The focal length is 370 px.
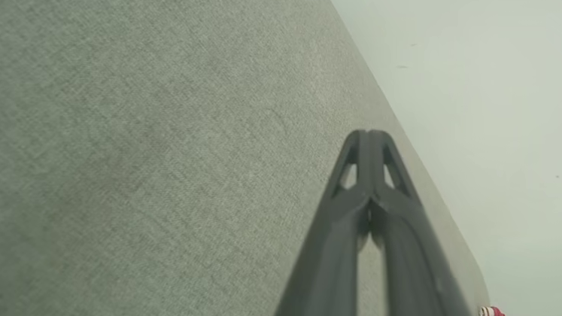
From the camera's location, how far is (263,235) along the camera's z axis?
0.684ft

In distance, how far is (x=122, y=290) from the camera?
5.96 inches

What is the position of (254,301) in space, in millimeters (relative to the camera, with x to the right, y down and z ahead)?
(-12, 73, 194)

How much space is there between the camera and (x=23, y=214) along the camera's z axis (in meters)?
0.133

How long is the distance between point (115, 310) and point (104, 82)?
8.9cm

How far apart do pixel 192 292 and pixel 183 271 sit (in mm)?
10

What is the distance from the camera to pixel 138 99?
6.75 inches

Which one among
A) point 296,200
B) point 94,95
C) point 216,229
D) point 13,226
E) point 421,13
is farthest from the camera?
point 421,13

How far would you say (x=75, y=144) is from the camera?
0.149 meters

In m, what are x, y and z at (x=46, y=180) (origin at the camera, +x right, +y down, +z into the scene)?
(-0.080, 0.007, 0.140)

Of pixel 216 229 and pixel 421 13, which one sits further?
pixel 421 13

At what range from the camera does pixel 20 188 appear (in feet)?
0.439

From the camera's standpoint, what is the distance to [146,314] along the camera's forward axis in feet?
0.512

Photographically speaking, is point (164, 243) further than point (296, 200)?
No

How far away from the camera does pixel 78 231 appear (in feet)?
0.474

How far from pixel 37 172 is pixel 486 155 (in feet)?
2.481

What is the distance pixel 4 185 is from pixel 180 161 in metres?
0.065

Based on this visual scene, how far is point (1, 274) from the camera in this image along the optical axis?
126 mm

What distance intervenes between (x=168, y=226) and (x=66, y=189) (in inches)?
1.64

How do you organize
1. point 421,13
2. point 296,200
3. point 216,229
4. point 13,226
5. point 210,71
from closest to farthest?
1. point 13,226
2. point 216,229
3. point 210,71
4. point 296,200
5. point 421,13

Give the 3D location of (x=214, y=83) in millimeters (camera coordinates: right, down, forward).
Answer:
(-36, -41, 207)

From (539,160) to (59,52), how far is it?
81.2cm

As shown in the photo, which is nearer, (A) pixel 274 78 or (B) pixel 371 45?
(A) pixel 274 78
